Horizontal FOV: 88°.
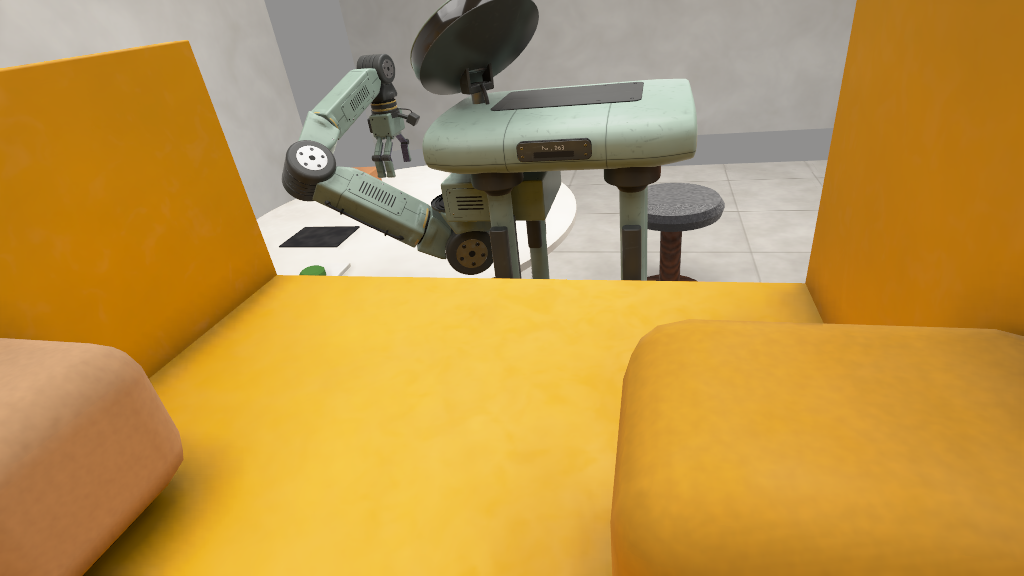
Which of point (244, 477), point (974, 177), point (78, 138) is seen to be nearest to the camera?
point (974, 177)

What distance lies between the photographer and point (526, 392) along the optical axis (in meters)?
0.438

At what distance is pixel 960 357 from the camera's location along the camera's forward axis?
0.202 meters

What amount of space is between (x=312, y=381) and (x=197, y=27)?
359.9cm

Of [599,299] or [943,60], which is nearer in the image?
[943,60]

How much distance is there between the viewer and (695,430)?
0.186m

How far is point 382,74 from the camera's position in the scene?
124.9cm

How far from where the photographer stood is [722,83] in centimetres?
486.6

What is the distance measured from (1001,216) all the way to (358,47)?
6.053 meters

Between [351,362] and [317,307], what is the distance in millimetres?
131

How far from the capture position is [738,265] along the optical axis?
2896 mm

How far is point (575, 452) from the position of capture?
37.7cm

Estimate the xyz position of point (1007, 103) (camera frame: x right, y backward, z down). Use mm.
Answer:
(215, -230, -80)

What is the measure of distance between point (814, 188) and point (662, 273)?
1823 millimetres

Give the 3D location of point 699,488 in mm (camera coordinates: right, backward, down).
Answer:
(59, -167, 63)

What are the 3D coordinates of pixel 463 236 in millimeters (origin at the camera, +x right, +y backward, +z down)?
(-102, -1119, -108)

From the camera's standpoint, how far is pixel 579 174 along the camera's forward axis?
4.523m

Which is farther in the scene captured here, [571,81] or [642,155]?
[571,81]

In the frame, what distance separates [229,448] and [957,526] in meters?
0.446

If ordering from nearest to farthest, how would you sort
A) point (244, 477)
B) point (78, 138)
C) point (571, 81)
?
1. point (244, 477)
2. point (78, 138)
3. point (571, 81)

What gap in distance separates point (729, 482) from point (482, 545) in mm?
202

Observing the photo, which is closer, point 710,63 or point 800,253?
point 800,253

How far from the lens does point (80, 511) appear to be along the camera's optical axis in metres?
0.304
